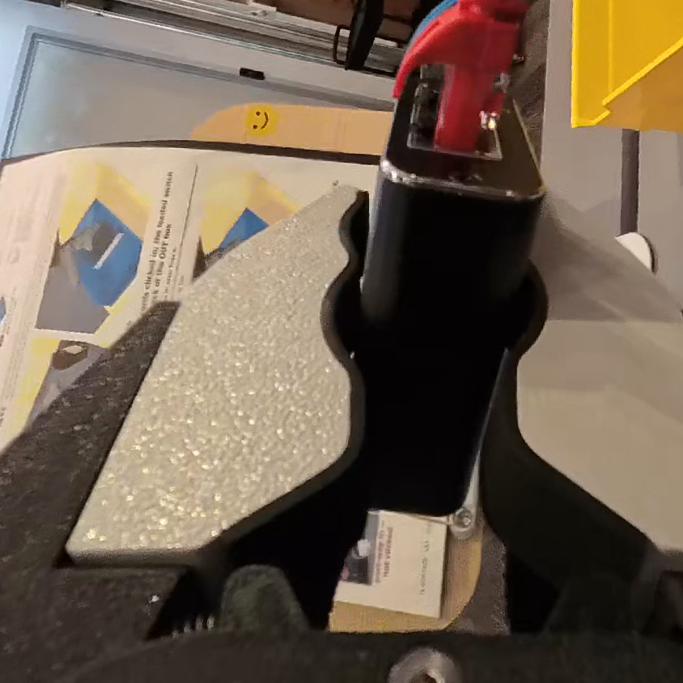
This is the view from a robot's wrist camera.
camera-to-pixel column 137, row 311 distance	476 millimeters
closest to lens, pixel column 675, row 235 or pixel column 285, row 666	pixel column 285, row 666
distance camera to pixel column 673, row 662	53 millimeters
depth of pixel column 225, row 532	70 millimeters
pixel column 487, row 358 depth from viewpoint	93 millimeters
measured distance pixel column 225, row 532 to pixel column 675, row 235	447 millimeters
